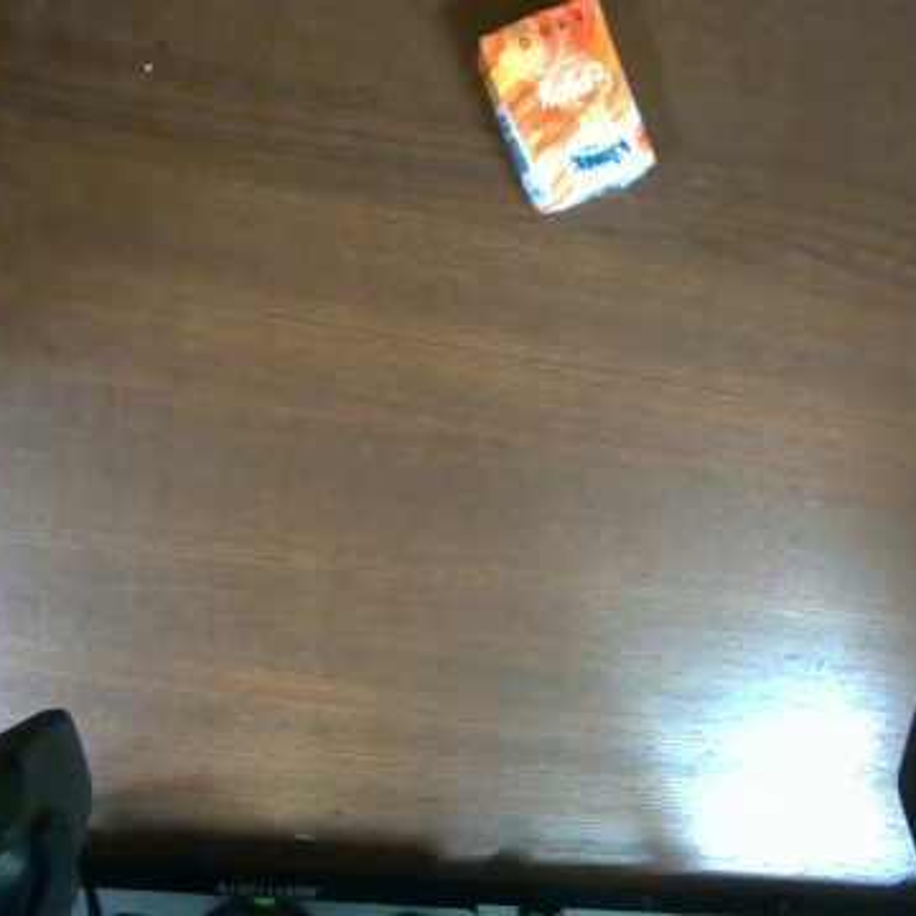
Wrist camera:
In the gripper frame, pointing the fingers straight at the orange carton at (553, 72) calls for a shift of 0.9 inches right and 2.6 inches up.
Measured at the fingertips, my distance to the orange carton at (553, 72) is 12.3 inches.
